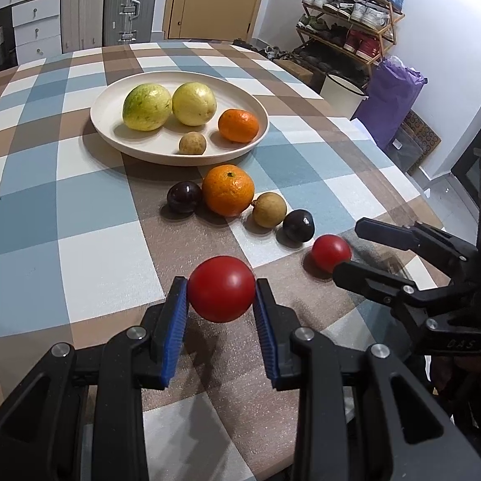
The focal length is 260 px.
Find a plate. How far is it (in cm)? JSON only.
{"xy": [159, 145], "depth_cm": 23.8}
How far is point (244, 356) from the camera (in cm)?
14.0
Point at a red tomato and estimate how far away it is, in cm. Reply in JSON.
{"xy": [222, 285], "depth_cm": 10.4}
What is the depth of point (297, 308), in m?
0.167
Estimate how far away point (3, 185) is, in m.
0.174
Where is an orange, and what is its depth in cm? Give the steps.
Position in the image: (228, 190)
Edge pixels: (206, 176), (249, 205)
Size in the image = sqrt((249 - 206)^2 + (205 - 176)^2) = 52 px
Physical size ≈ 3.8 cm
Distance from the camera = focal length * physical size / size in the image = 260 * 3.8 / 52 = 19.0 cm
